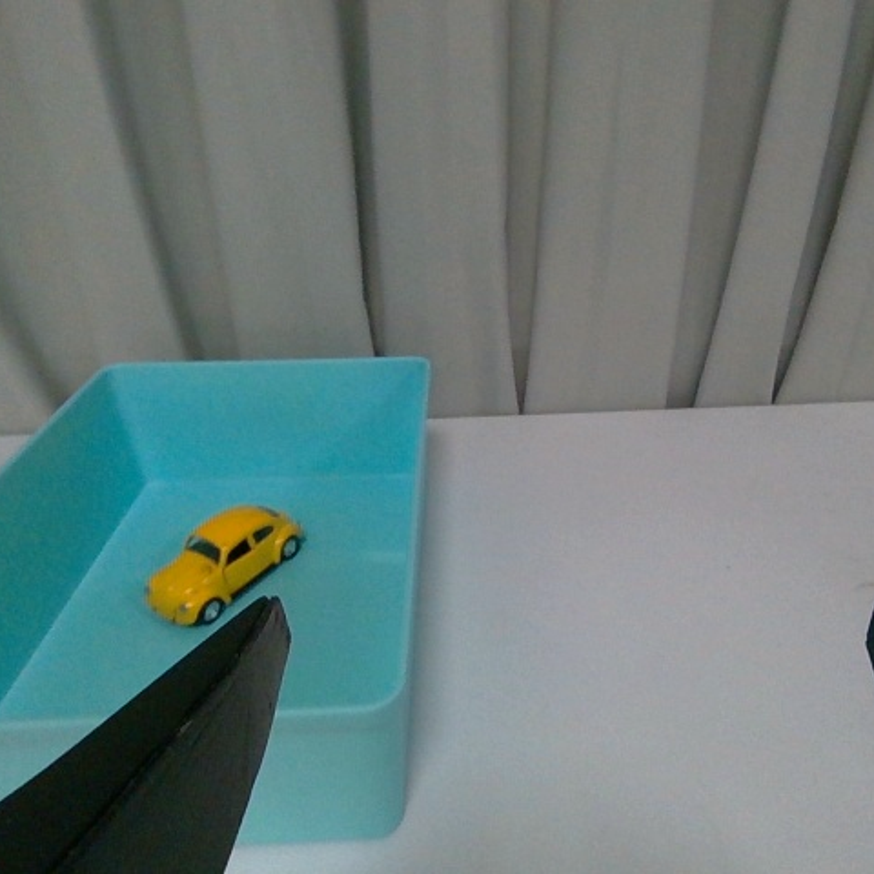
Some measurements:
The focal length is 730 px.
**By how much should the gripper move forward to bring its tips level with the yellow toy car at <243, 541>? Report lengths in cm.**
27.8cm

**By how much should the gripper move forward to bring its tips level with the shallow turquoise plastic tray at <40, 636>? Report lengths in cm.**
24.0cm

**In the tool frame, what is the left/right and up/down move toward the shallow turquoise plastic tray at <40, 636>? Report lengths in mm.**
left by 284mm, down by 244mm

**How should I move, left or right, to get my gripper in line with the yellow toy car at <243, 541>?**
left

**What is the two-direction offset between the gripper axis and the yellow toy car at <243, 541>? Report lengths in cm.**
left by 16.6cm, down by 20.2cm

